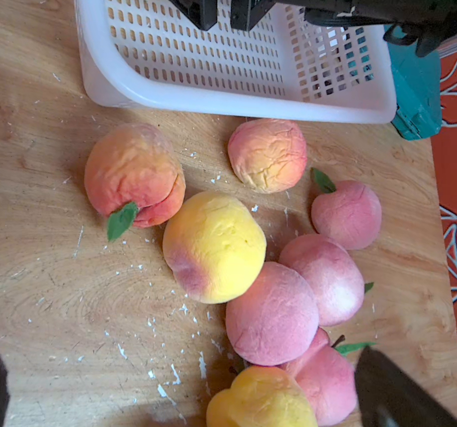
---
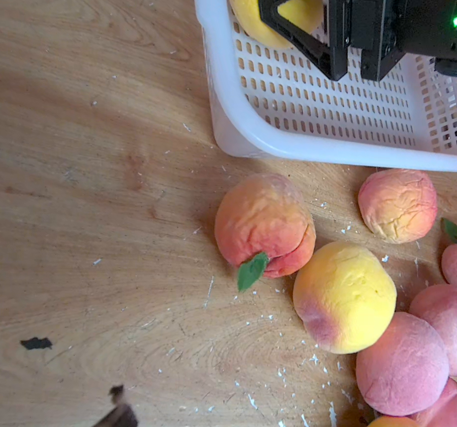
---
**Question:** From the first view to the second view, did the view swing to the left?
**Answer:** yes

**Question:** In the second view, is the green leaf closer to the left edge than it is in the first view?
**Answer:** no

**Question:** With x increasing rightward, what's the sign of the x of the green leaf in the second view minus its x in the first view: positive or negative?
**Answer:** positive

